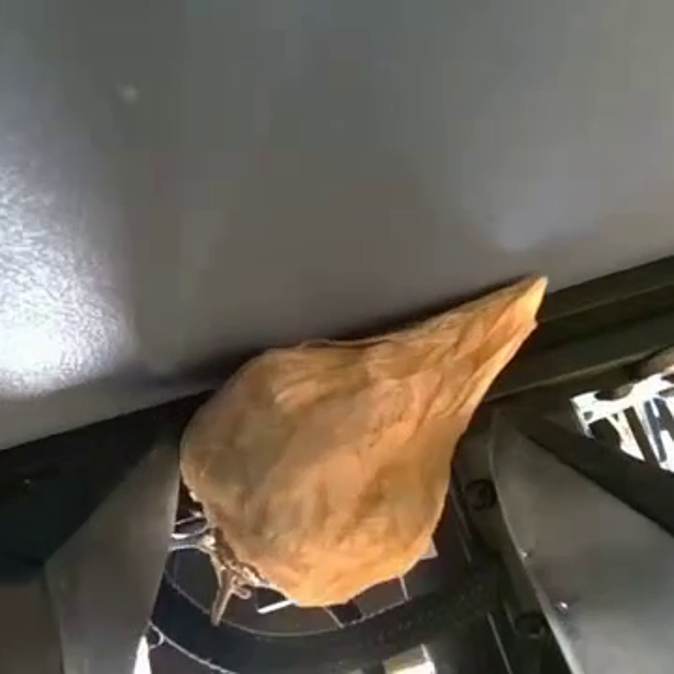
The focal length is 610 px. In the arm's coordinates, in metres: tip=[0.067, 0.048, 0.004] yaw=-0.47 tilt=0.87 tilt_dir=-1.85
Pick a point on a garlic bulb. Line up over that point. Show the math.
Garlic bulb: at (324, 459)
Spot straight below the gripper: (330, 441)
Gap right in the picture ≈ -0.002 m
Gap up in the picture ≈ 0.011 m (measured in the arm's xy plane; from this camera angle, the point appears below the landing spot)
Picture right, in the arm's axes = (cos(yaw), sin(yaw)) = (cos(-0.47), sin(-0.47)) = (0.892, -0.453)
Picture up, in the arm's axes = (-sin(yaw), cos(yaw)) = (0.453, 0.892)
Move = gap right * picture right + gap up * picture up = -0.002 * (0.892, -0.453) + 0.011 * (0.453, 0.892) = (0.003, 0.011) m
New position = tip + move = (0.067, 0.048) + (0.003, 0.011) = (0.070, 0.059) m
Distance to move = sqrt(0.003^2 + 0.011^2) = 0.011 m
Lined up to begin with (within 0.02 m)? 0.011 < 0.02, so yes
